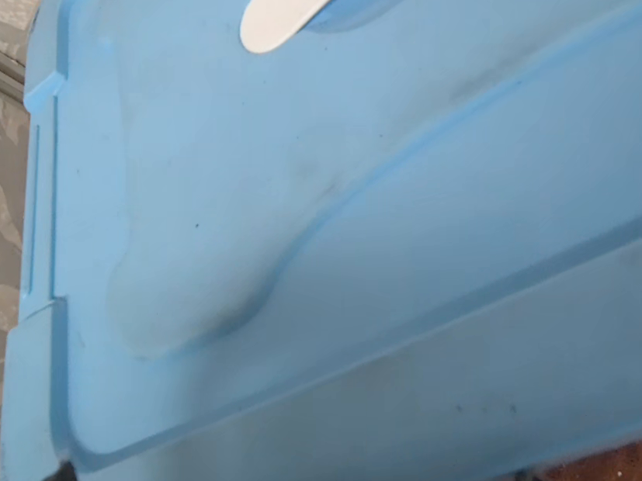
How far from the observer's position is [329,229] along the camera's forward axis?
0.439ft

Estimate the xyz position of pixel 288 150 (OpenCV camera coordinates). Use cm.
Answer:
(-1.0, -2.4, 14.9)

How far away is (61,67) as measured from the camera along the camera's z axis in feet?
0.751

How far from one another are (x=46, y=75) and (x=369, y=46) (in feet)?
0.527

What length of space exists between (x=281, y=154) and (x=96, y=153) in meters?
0.092

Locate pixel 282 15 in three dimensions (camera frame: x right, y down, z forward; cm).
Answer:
(-1.3, -6.8, 16.5)

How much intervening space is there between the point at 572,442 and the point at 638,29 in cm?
7.6

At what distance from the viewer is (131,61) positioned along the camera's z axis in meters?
0.208

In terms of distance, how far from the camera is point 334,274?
13.0 centimetres

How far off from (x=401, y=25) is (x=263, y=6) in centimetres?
5.1

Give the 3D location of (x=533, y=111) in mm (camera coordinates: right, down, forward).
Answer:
(45, -26, 114)

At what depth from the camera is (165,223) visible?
0.168m

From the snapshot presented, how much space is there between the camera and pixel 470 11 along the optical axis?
5.23 inches

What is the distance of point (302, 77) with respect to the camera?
156 millimetres

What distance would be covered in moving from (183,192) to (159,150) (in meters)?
0.023

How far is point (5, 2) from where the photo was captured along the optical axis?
49.3cm

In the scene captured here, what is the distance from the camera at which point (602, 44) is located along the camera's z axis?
0.365 feet
